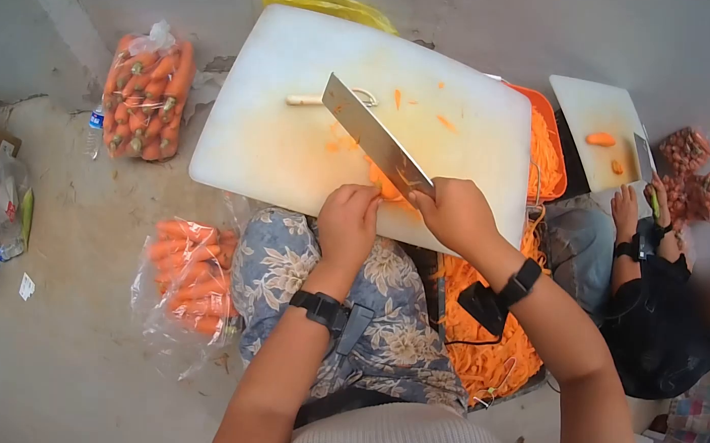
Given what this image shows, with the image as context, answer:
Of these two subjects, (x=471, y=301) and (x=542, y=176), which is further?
(x=542, y=176)

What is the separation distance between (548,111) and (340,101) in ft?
2.143

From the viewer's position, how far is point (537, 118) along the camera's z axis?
68.9 cm

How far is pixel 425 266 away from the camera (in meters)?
0.719

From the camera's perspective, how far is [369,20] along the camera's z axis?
0.632m

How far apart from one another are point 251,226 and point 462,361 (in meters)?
0.534

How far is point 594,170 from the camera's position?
663mm

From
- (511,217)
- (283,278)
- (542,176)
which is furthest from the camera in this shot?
(542,176)

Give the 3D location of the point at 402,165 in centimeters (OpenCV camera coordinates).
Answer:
(5.7, -6.8, 37.1)

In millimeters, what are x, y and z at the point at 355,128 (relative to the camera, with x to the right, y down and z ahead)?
(0, -123, 400)

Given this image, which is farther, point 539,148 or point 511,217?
point 539,148

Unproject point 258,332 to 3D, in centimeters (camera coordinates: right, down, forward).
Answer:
(-13.1, 15.3, 39.4)

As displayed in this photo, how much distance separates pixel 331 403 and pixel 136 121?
76.8 centimetres

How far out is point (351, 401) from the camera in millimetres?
394

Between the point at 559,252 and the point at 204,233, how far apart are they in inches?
33.49

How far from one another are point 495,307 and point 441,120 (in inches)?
12.61

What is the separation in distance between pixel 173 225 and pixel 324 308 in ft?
1.470

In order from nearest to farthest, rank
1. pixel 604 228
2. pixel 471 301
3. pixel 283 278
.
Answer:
pixel 471 301
pixel 283 278
pixel 604 228

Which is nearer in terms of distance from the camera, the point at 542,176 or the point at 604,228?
the point at 604,228

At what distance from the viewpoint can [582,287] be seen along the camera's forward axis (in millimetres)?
603

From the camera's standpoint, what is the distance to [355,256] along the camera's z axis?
0.384 meters

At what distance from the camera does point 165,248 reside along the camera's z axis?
1.881ft

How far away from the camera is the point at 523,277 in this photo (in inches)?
11.37
